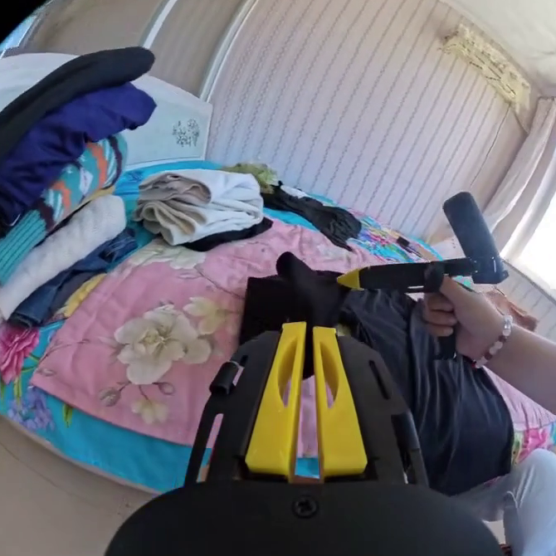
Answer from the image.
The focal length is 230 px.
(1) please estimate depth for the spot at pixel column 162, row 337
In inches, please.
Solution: It's about 12.7 inches away.
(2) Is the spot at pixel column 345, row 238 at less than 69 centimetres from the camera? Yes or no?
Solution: no
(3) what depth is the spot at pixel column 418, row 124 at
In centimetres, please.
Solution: 167.3 centimetres.
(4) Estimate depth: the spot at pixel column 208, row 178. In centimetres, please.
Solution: Approximately 53.2 centimetres.
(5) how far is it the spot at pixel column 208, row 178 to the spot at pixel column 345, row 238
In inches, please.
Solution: I get 28.5 inches.
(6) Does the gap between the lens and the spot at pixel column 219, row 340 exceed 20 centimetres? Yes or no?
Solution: yes
